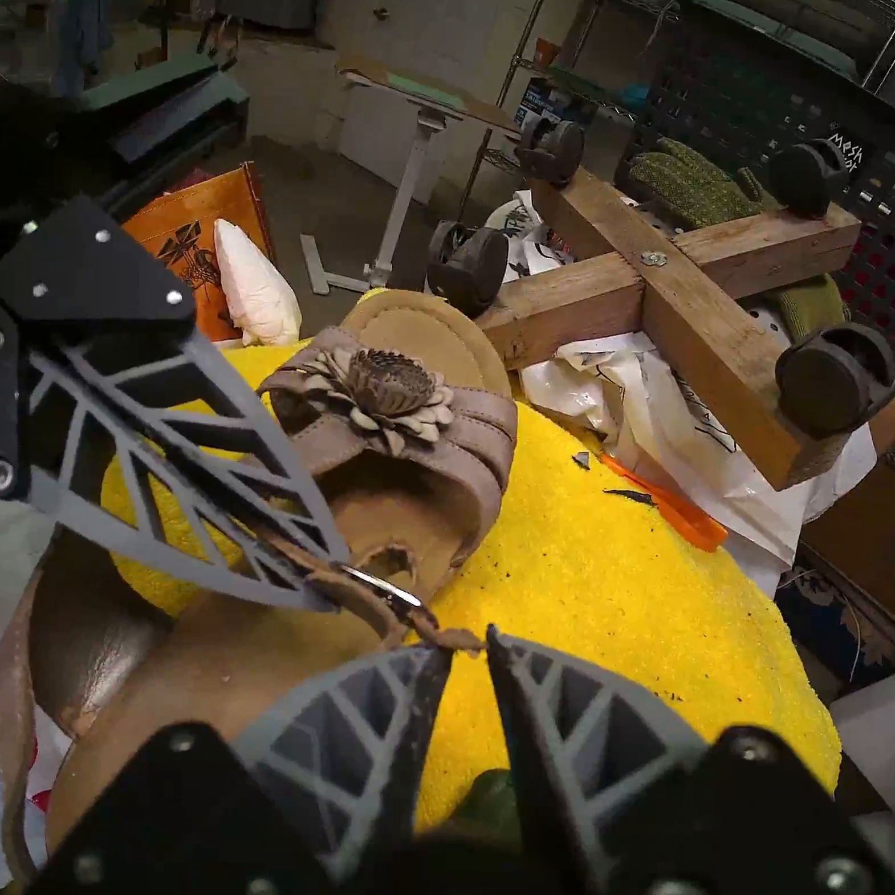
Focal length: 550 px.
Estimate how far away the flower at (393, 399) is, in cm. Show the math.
Actual size ≈ 5.5 cm
Edge pixels: (319, 352), (440, 430)
Size in the image = √((440 − 319)² + (430 − 352)²) = 144 px
Distance = focal length × actual size ÷ size in the image = 550 × 5.5 ÷ 144 = 21.0 cm
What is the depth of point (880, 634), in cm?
157.3
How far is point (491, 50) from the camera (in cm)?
241.8
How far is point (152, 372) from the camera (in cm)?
10.2
